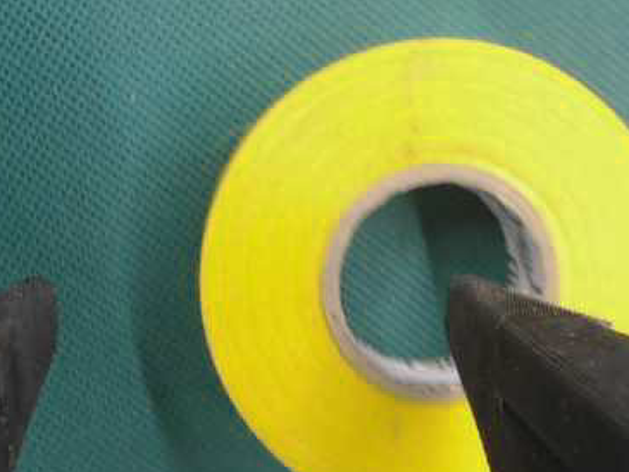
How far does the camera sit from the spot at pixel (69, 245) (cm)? Its depth is about 18.7 cm.
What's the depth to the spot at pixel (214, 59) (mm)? About 187 mm from the camera.
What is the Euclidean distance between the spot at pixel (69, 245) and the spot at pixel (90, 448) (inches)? They're about 1.4 in apart.
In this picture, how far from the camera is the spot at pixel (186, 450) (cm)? Looks like 19.2 cm.
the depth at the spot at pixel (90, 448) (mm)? Roughly 190 mm.
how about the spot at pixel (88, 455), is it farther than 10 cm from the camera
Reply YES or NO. YES
